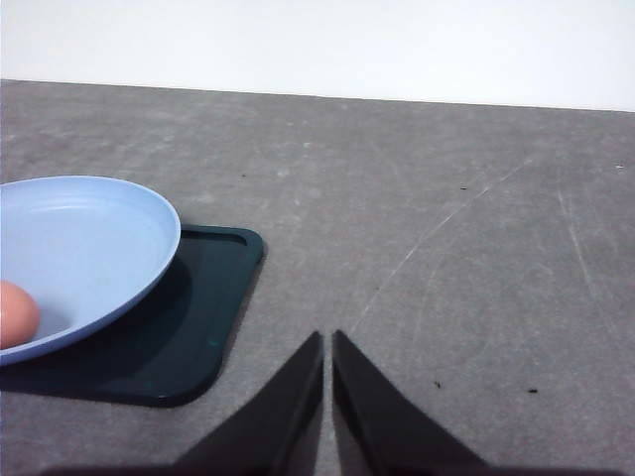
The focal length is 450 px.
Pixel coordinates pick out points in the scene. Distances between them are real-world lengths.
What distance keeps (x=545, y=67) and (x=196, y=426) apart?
0.678 meters

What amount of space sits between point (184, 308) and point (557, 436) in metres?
0.228

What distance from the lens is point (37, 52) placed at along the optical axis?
0.717 meters

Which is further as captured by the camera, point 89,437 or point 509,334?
point 509,334

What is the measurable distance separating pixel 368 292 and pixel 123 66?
2.021 feet

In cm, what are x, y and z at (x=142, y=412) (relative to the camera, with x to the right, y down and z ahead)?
(-9.6, 9.2, 23.6)

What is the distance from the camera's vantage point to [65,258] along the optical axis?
330mm

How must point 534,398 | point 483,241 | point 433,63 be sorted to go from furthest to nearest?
point 433,63 > point 483,241 > point 534,398

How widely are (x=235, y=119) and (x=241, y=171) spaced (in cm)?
16.6

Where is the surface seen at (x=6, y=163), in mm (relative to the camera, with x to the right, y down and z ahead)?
(-340, -79, 479)

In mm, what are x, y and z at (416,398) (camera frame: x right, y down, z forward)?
(50, 89, 248)

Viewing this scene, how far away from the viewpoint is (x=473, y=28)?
0.644 meters

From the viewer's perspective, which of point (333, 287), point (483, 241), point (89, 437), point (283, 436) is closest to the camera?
point (283, 436)

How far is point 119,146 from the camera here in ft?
1.718

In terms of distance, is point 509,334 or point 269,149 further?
point 269,149

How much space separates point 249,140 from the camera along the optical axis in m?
0.554

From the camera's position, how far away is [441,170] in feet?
1.634

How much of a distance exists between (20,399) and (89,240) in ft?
0.449

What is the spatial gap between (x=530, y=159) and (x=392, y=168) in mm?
170

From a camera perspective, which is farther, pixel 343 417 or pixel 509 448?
pixel 509 448

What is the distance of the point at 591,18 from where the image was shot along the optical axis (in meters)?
0.624

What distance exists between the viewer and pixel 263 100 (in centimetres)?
68.7

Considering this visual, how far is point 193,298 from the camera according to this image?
0.999ft
